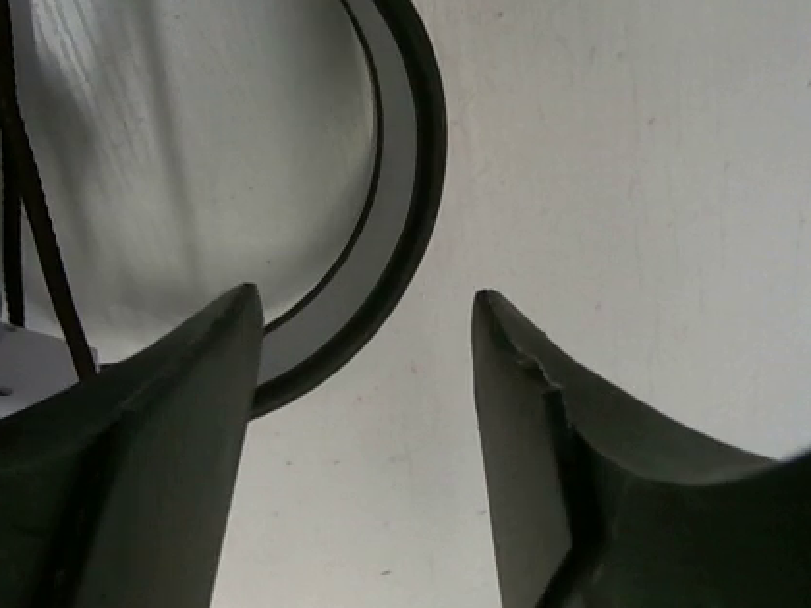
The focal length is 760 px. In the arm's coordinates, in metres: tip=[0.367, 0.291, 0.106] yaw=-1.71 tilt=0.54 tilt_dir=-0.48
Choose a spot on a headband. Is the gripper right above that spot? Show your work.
Headband: pixel (406, 132)
Going straight down, the gripper lands at: (319, 170)
Gap right in the image ≈ 0.023 m
Gap up in the image ≈ 0.015 m
Image right, in the arm's axes = (cos(yaw), sin(yaw)) = (cos(-1.71), sin(-1.71)) = (-0.139, -0.990)
Image up, in the arm's axes = (-sin(yaw), cos(yaw)) = (0.990, -0.139)
Move = gap right × image right + gap up × image up = 0.023 × (-0.139, -0.990) + 0.015 × (0.990, -0.139) = (0.012, -0.025) m
New position = tip + move = (0.367, 0.291) + (0.012, -0.025) = (0.379, 0.266) m
Length of the move = √(0.012² + (-0.025)²) = 0.028 m
Lined up (within 0.02 m)? 0.028 ≥ 0.02, so no
